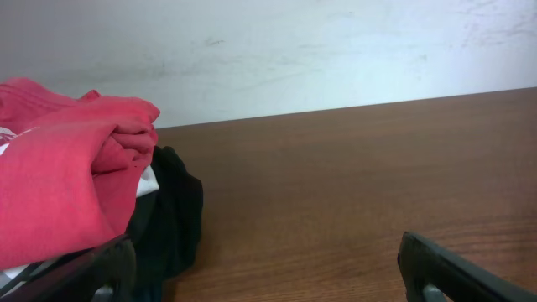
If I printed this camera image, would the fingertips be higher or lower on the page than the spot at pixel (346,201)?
Lower
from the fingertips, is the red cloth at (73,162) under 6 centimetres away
No
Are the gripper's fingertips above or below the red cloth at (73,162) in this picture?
Below
